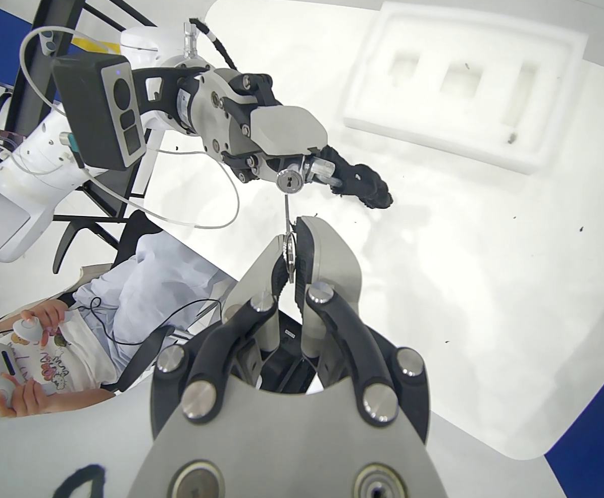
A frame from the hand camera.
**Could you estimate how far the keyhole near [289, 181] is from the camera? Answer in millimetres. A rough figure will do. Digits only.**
155

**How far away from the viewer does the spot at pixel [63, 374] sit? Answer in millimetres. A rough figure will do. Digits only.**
622

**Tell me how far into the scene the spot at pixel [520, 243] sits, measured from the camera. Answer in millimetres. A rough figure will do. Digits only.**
353

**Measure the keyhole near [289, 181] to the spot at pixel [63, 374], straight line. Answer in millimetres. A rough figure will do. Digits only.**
886

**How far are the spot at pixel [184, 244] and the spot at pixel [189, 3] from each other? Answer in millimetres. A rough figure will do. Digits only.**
1953

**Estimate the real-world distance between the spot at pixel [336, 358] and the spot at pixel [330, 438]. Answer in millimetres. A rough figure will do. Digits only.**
26

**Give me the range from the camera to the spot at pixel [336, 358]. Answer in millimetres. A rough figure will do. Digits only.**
78

